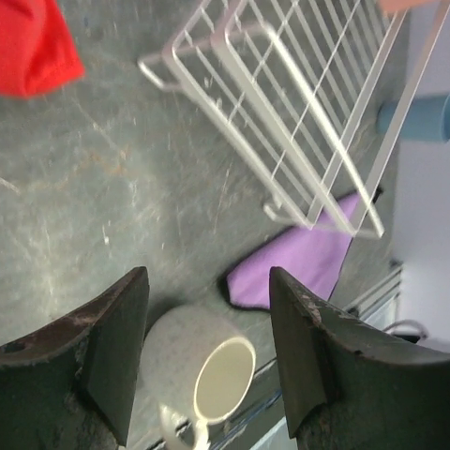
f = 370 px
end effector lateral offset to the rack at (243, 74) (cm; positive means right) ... +2.4
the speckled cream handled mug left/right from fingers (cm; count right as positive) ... -0.9
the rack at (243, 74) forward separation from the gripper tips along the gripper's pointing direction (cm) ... 15.0
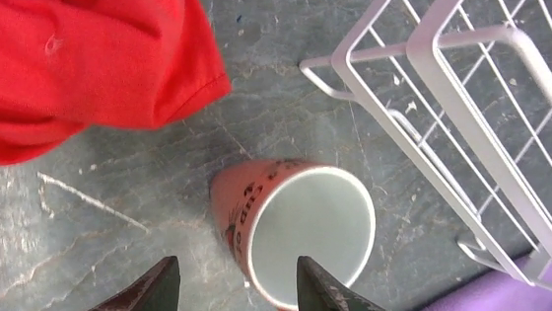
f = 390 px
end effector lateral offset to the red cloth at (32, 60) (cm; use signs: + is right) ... -8.2
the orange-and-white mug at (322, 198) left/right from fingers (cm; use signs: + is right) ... +4.3
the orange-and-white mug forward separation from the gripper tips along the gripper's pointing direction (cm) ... 4.9
